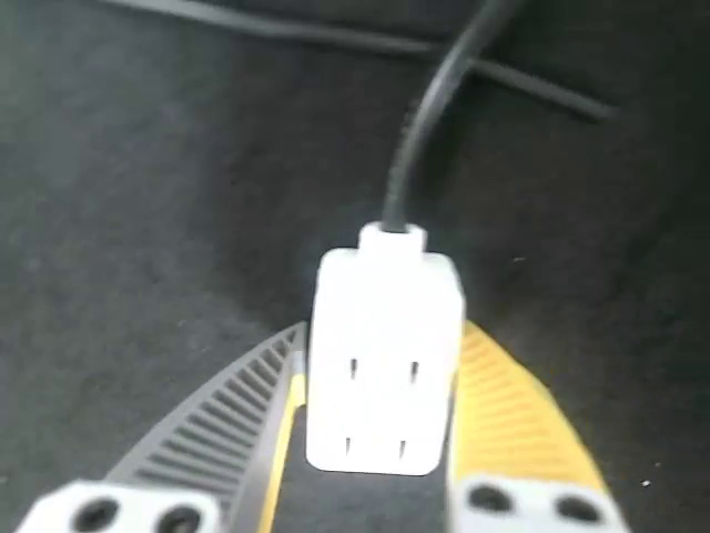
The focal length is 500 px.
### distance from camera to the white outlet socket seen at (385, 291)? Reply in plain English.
Somewhere near 9.6 cm.

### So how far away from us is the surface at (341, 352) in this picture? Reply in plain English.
Somewhere near 9.9 cm.

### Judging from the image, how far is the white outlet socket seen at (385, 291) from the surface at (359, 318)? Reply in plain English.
Around 0.7 cm, point to point.

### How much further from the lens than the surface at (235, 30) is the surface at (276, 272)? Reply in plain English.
By about 2.0 cm.

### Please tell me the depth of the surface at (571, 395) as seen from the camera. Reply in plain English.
Looks like 12.9 cm.

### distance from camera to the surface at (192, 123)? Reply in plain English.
Looks like 10.0 cm.

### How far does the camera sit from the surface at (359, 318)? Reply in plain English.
It's 9.6 cm away.

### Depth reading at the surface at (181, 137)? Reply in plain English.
I'd estimate 10.1 cm.

